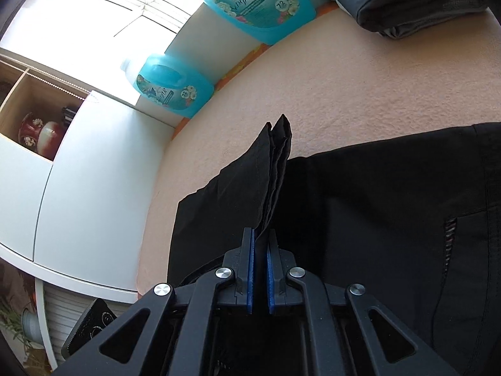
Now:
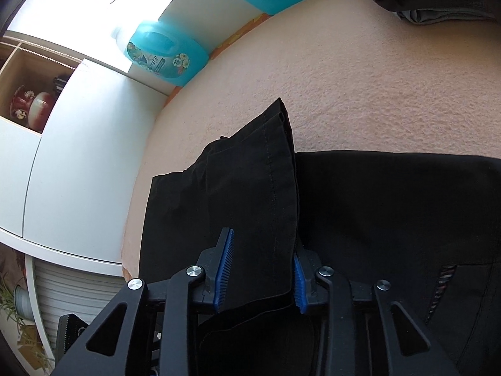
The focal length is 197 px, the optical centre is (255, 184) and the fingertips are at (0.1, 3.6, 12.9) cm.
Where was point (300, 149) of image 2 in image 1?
[312, 155]
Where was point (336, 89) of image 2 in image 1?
[337, 105]
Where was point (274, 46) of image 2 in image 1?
[278, 73]
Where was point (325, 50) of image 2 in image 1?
[324, 73]
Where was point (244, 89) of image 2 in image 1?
[256, 114]
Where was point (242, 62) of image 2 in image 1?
[250, 90]
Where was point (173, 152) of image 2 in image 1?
[190, 177]
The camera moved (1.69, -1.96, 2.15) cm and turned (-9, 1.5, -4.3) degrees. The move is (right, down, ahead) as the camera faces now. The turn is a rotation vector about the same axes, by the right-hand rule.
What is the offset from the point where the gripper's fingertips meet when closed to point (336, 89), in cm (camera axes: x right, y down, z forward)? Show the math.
Match in image 1: (337, 105)
Lens distortion: too large to triangulate
Estimated depth ~ 13.2 cm
Right of the camera ~ 6.3 cm
Down from the camera ~ -7.5 cm
From the fingertips = (right, down, depth) - fingertips = (6.3, -7.5, 13.2) - (0.1, 3.6, 12.9) = (6.2, -11.1, 0.3) cm
If I closed now, would that point be between the fingertips? no
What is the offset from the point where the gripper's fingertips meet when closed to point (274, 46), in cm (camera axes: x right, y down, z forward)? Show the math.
Match in image 1: (278, 73)
Lens distortion: too large to triangulate
Estimated depth ~ 21.3 cm
Right of the camera ~ 2.5 cm
Down from the camera ~ -18.4 cm
From the fingertips = (right, down, depth) - fingertips = (2.5, -18.4, 21.3) - (0.1, 3.6, 12.9) = (2.4, -22.0, 8.4) cm
If I closed now, would that point be between the fingertips? no
